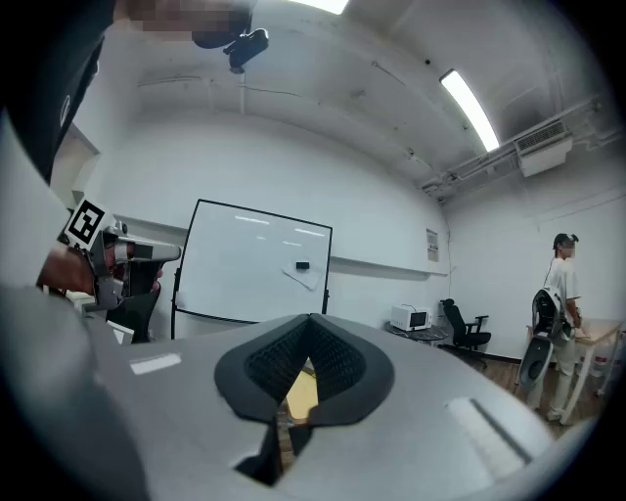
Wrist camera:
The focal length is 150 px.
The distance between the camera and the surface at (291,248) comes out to 123 cm.
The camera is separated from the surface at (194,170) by 118 cm.
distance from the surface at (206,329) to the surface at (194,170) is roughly 160 cm
